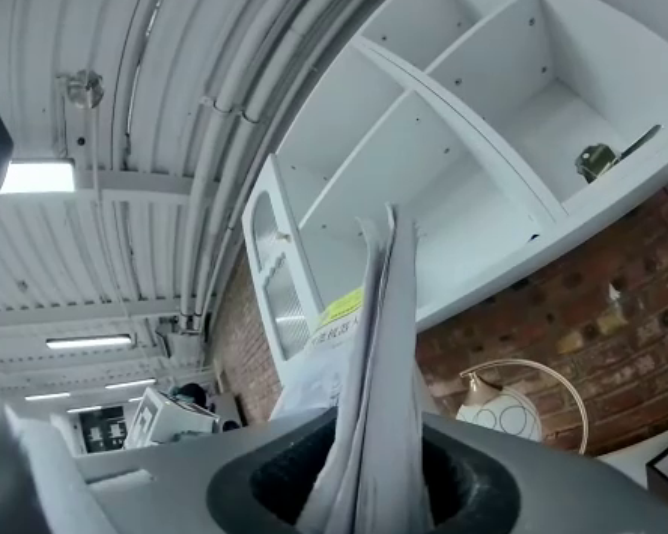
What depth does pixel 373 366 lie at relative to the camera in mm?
90

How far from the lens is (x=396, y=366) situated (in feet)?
0.292

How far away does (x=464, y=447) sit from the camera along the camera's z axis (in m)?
0.054

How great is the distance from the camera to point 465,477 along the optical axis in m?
0.046

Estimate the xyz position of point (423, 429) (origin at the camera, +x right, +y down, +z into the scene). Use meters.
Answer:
(0.035, 0.066, 0.074)

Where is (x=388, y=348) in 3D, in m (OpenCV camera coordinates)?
(0.023, 0.035, 0.093)

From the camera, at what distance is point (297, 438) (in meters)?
0.072

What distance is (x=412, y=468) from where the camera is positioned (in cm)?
6.4

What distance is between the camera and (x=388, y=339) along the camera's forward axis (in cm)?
9.5

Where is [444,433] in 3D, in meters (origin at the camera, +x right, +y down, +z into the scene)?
(0.040, 0.063, 0.066)

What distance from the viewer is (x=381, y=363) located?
0.090 meters

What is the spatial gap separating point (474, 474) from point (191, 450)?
89 millimetres

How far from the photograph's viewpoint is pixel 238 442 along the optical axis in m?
0.065

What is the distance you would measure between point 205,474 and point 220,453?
0.012m
